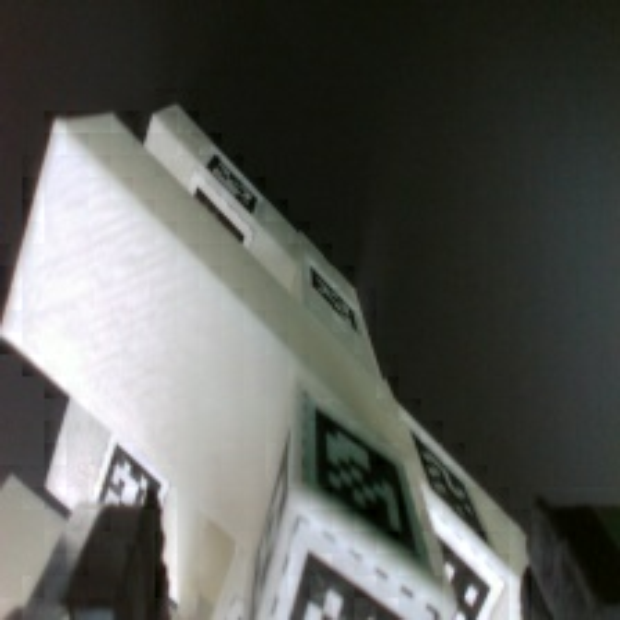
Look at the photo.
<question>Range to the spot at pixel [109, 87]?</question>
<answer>0.184 metres.</answer>
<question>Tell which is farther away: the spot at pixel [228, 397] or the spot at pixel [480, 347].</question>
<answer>The spot at pixel [480, 347], it's more distant.</answer>
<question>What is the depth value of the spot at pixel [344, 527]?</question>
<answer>It's about 0.073 metres away.</answer>
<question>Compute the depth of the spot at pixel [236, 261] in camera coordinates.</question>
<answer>Around 0.115 metres.</answer>
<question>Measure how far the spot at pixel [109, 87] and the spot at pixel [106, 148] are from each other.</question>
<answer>That's roughly 0.097 metres.</answer>
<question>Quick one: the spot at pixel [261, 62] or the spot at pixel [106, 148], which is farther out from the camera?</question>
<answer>Farther: the spot at pixel [261, 62]</answer>
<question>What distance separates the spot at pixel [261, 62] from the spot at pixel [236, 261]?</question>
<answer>It comes to 0.088 metres.</answer>
